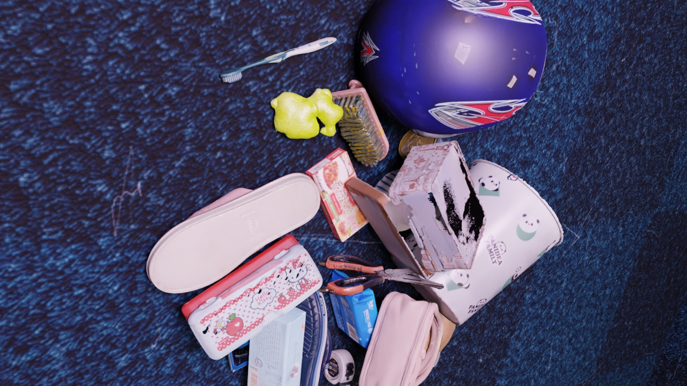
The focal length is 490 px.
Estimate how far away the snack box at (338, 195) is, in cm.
84.4
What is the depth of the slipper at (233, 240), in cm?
72.8
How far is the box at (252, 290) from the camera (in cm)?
74.5
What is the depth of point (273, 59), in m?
0.696
